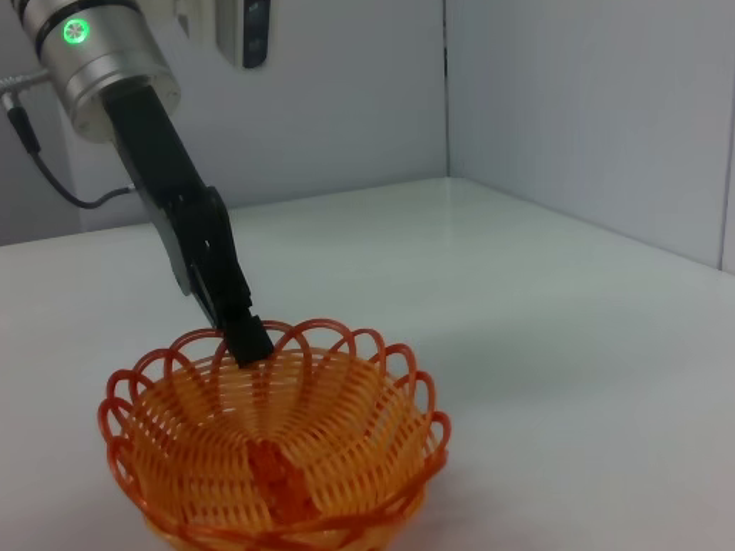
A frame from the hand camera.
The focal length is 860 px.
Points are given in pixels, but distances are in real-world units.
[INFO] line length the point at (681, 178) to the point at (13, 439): 48 centimeters
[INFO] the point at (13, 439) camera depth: 44 centimeters
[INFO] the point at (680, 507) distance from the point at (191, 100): 63 centimeters
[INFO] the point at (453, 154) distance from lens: 95 centimeters
